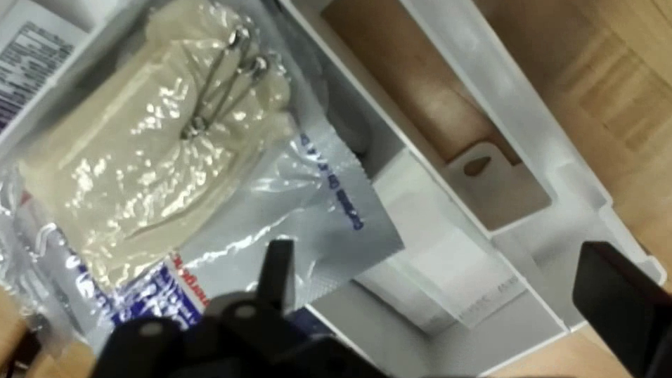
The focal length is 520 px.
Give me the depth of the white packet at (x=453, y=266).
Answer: 22.5 centimeters
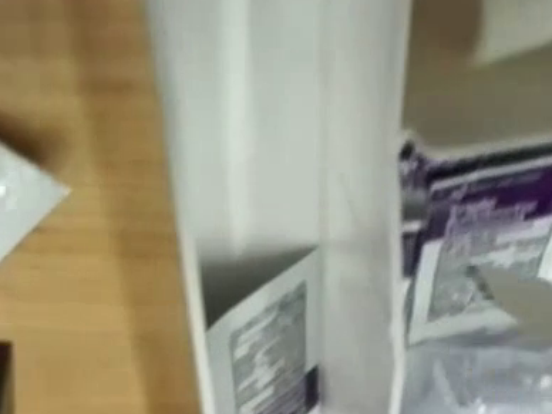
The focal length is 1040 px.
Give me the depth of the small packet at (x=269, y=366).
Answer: 23.6 centimeters
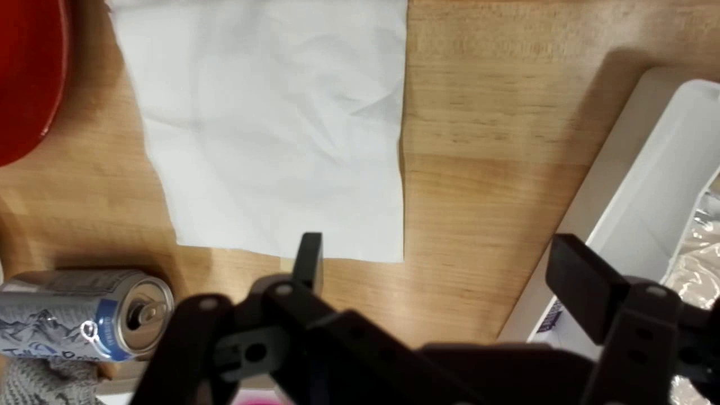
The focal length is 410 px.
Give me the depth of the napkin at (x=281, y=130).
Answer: 24.3 centimeters
